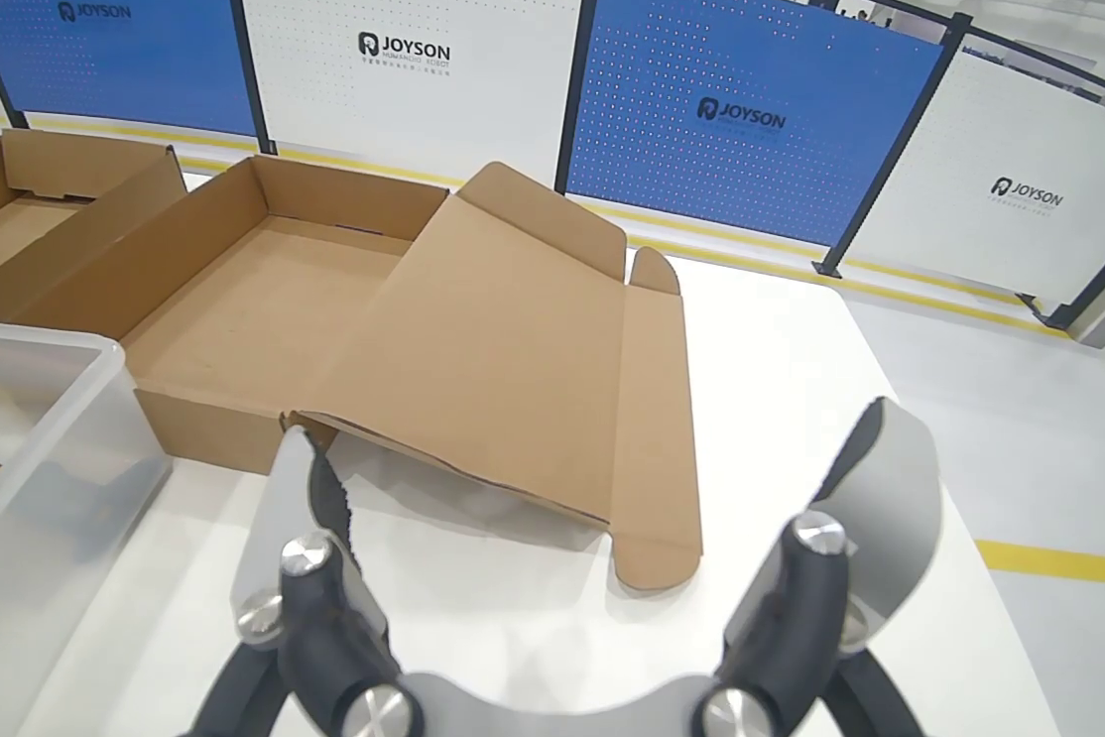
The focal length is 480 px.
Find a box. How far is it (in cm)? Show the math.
Pixel: (476, 332)
Opposite edges: (115, 245), (689, 411)
Apparent size = sqrt((689 - 115)**2 + (411 - 245)**2) = 598 px
True size ~ 48.3 cm
Distance from the camera = focal length * true size / apparent size = 480 * 48.3 / 598 = 38.8 cm
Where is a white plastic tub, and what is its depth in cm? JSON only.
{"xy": [66, 437], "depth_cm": 21.7}
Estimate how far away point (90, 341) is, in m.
0.234
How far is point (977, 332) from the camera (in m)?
2.236
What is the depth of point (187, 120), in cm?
221.0
